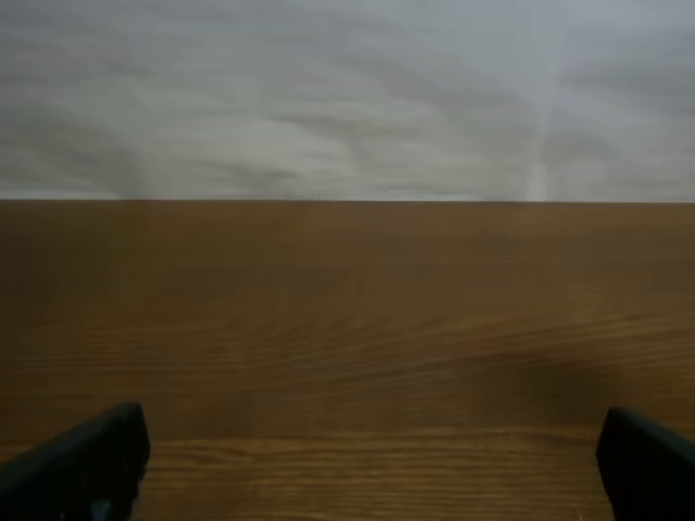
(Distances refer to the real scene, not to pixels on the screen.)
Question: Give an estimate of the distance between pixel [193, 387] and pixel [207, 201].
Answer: about 346 mm

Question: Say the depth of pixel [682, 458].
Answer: about 70 mm

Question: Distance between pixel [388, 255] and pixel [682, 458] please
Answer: about 443 mm

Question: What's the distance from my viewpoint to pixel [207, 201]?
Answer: about 637 mm

